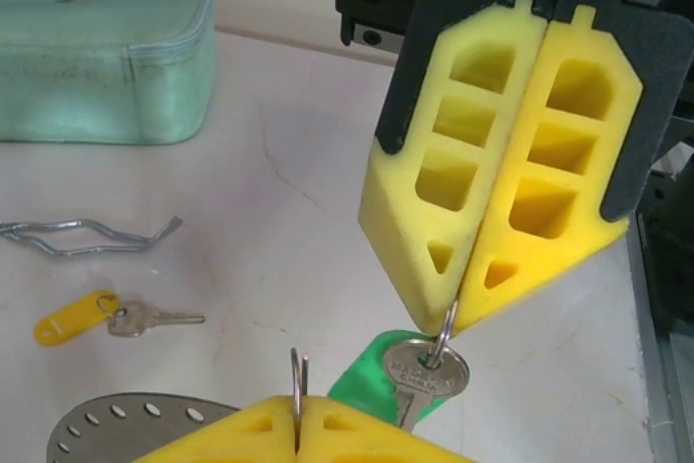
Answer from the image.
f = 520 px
Question: Which side of the gripper, from the camera's view, would an incorrect description put the mint green pouch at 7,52 on, left or right?
Answer: right

Question: If I push the mint green pouch from its right side, will it move away from the centre or toward the centre of the photo?
Answer: away from the centre

Question: If the yellow-tagged key at 75,318 were pushed a little toward the left edge of the frame, would it get farther from the centre?
Answer: yes

Question: If a tool sits on the right side of the yellow-tagged key at 75,318 in the camera's view and pushes it sideways, will the yellow-tagged key at 75,318 move away from the gripper?
Answer: yes

